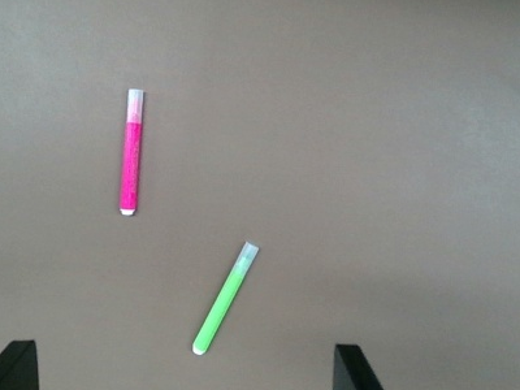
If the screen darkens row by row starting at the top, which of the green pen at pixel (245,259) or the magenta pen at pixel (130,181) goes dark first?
the magenta pen
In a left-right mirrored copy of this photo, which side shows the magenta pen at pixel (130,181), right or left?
right
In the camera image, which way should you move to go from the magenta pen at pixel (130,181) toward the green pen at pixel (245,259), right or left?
right
